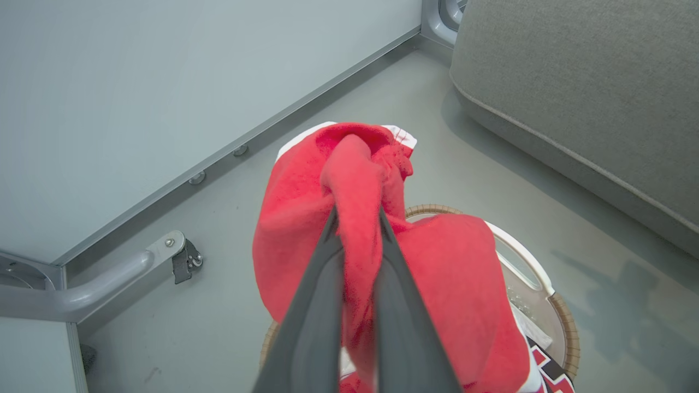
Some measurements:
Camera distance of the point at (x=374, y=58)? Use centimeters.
64.6 centimeters.
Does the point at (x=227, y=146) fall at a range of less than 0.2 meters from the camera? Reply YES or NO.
NO.
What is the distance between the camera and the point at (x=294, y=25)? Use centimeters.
47.2 centimeters.
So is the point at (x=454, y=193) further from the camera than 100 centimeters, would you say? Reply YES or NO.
NO.
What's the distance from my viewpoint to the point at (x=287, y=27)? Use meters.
0.465 meters.
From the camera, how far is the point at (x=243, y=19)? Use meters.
0.413 meters.
